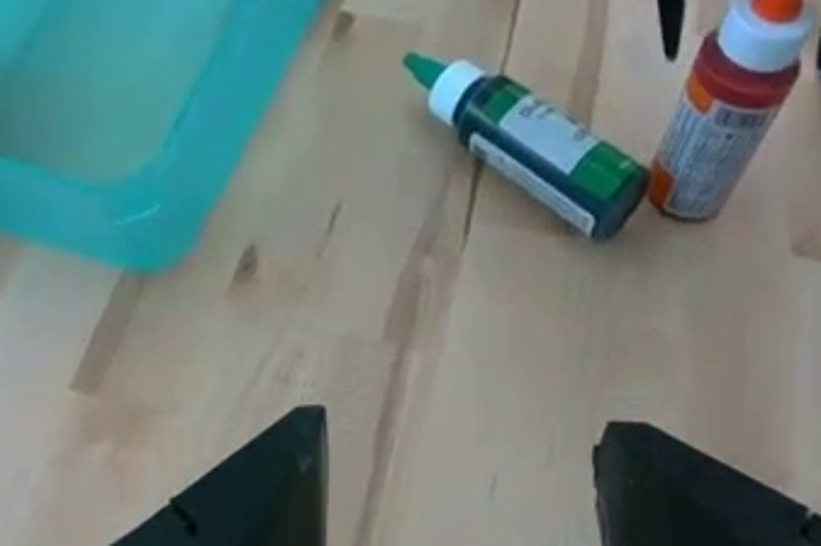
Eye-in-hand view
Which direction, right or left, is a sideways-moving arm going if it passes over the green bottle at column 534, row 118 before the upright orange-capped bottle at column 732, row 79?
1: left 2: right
2
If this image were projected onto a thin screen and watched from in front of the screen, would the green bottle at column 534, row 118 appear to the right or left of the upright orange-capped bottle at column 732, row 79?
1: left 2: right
1
